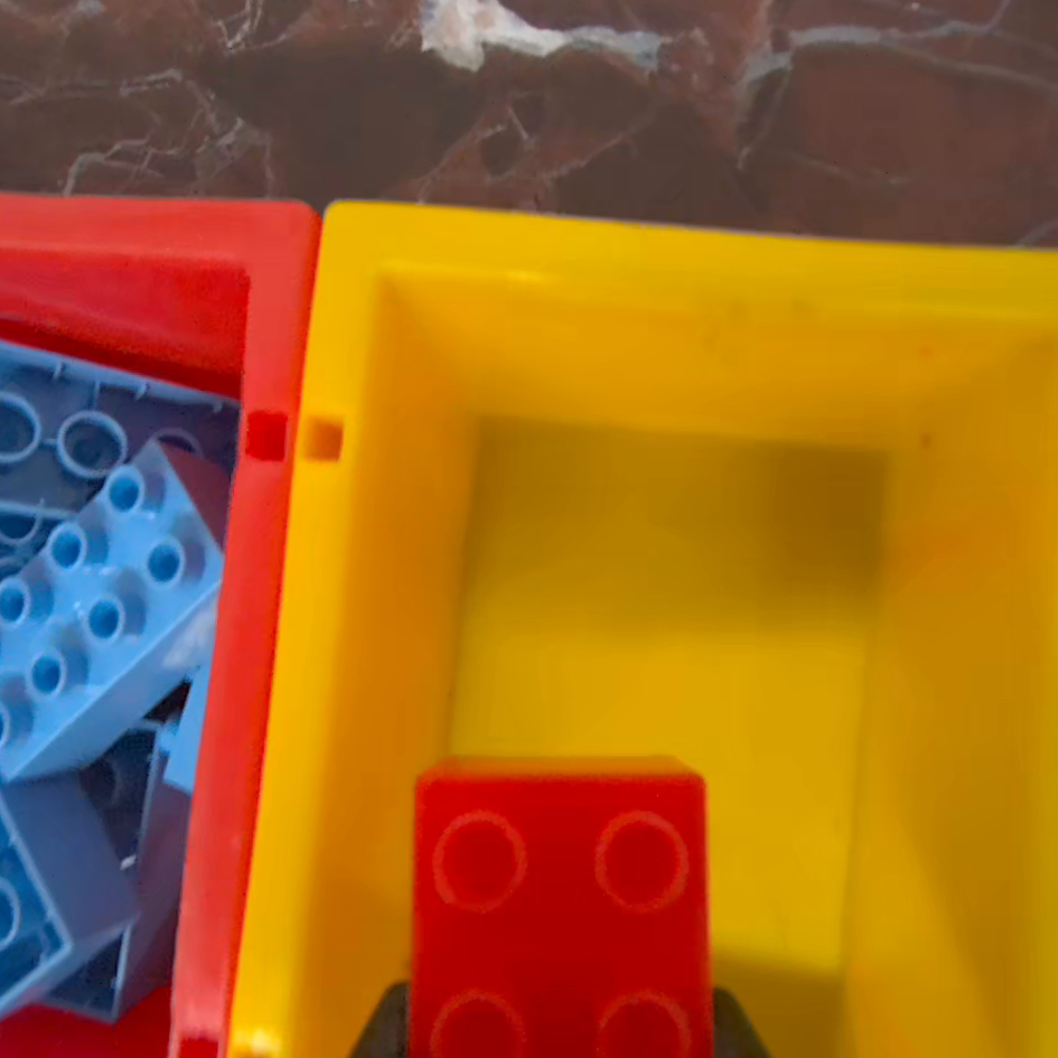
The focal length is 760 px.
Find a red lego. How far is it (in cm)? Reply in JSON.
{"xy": [558, 1035], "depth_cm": 7.4}
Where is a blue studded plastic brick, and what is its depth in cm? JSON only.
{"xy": [6, 871], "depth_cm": 15.4}
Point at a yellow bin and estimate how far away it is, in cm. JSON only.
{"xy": [714, 497], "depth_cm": 18.3}
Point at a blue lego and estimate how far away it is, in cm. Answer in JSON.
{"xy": [95, 628], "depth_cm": 14.4}
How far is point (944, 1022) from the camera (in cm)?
12.3
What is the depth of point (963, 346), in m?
0.12
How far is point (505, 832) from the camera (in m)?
0.07
